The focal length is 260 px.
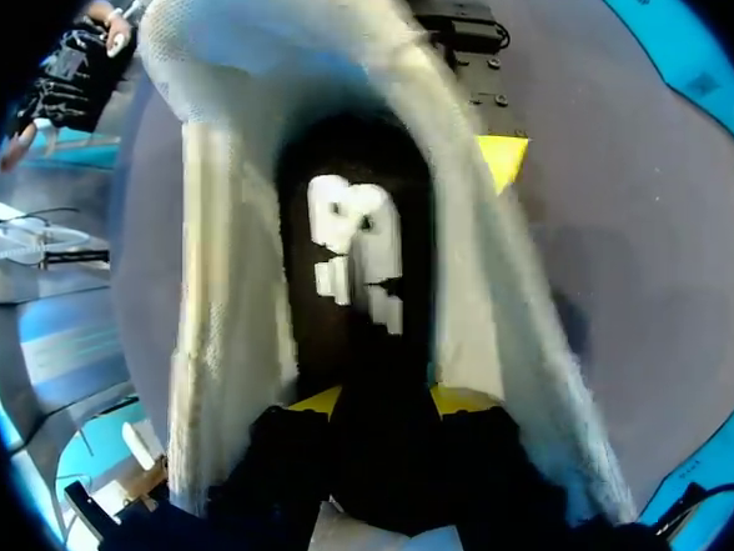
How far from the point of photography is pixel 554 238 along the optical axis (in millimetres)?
107

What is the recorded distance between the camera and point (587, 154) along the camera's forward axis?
3.82 inches

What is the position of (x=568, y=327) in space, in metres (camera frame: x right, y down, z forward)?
(0.107, 0.027, 0.108)

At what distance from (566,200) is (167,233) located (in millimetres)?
279

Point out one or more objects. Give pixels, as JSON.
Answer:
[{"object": "black insole", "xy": [357, 271]}]

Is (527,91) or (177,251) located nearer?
(527,91)

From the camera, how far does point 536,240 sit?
0.110 meters

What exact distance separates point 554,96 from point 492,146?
0.304ft

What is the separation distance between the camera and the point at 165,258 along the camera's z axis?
0.576 feet

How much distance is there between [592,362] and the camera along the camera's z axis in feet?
0.338

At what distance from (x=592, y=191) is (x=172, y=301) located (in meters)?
0.302

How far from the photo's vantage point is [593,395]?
0.336 feet

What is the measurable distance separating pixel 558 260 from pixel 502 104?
0.090 m

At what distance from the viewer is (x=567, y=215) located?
0.104 m

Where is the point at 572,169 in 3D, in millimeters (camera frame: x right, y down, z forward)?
(108, -60, 101)

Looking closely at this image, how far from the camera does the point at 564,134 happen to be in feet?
0.327
